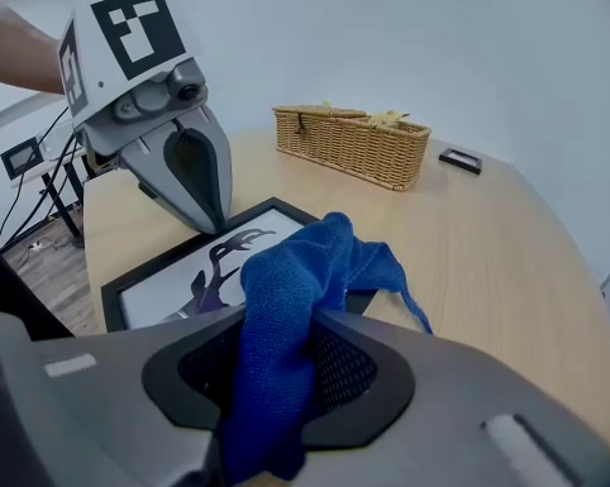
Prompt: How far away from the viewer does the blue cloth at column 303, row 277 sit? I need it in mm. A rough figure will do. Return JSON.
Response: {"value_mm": 105}

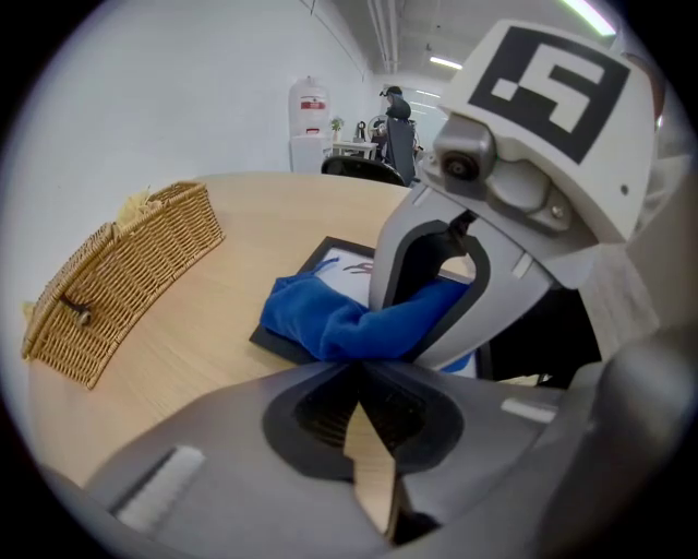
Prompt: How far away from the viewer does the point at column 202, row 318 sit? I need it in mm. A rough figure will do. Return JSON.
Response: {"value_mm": 130}

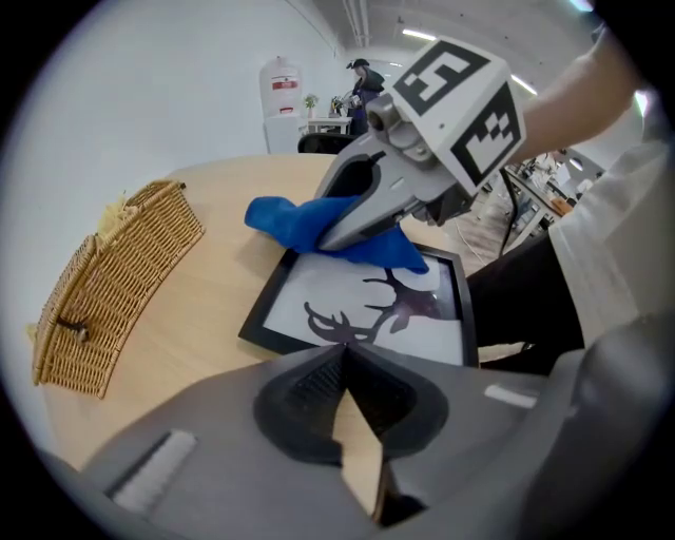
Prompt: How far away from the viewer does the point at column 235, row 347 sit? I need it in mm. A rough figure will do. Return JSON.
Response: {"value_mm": 116}

